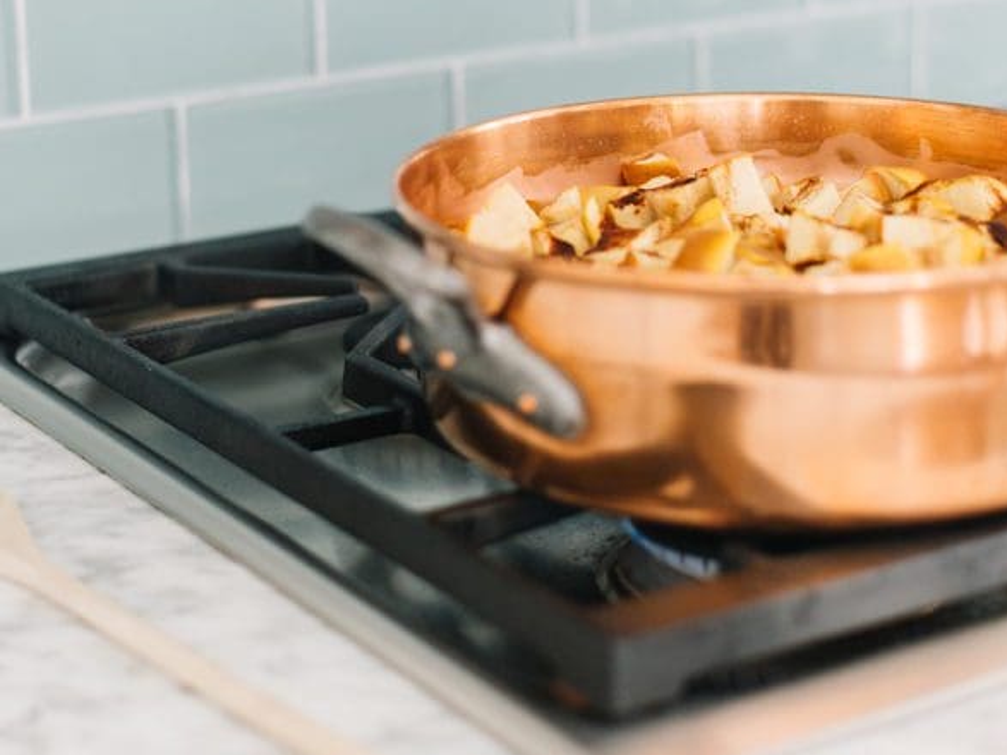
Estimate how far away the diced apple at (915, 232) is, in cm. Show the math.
Endpoints: (879, 235), (961, 235)
Real size ≈ 3.3 cm
Size in pixels = 961 - 879 = 82 px
Focal length ≈ 2150 px
Depth = focal length · real size / size in pixels = 2150 · 3.3 / 82 = 86.5 cm
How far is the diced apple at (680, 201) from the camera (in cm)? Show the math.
Endpoints: (657, 216), (714, 191)
Real size ≈ 2.8 cm
Size in pixels = √((714 - 657)² + (216 - 191)²) = 62 px
Depth = focal length · real size / size in pixels = 2150 · 2.8 / 62 = 97.1 cm
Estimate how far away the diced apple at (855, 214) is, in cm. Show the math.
Endpoints: (863, 179), (863, 241)
Real size ≈ 2.6 cm
Size in pixels = 241 - 179 = 62 px
Depth = focal length · real size / size in pixels = 2150 · 2.6 / 62 = 90.2 cm
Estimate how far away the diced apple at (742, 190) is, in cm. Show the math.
Endpoints: (712, 187), (769, 187)
Real size ≈ 2.5 cm
Size in pixels = 769 - 712 = 57 px
Depth = focal length · real size / size in pixels = 2150 · 2.5 / 57 = 94.3 cm
